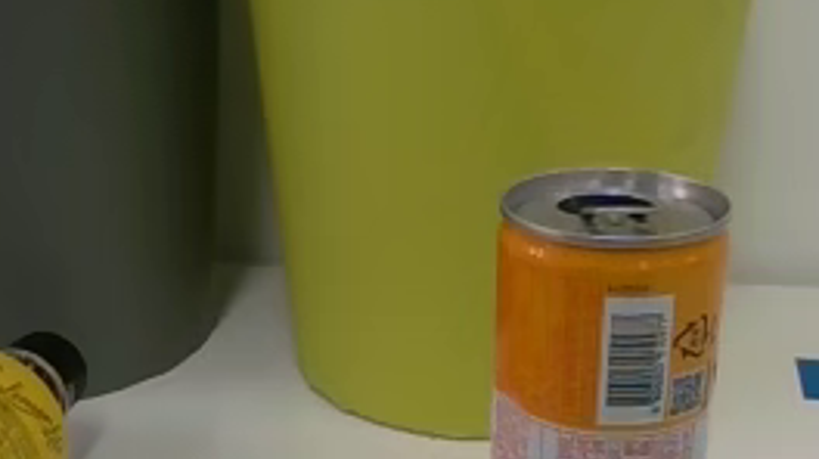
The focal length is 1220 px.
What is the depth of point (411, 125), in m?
0.39
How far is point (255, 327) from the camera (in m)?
0.54
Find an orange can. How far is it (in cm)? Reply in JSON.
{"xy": [606, 445], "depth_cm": 27.2}
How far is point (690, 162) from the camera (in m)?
0.43
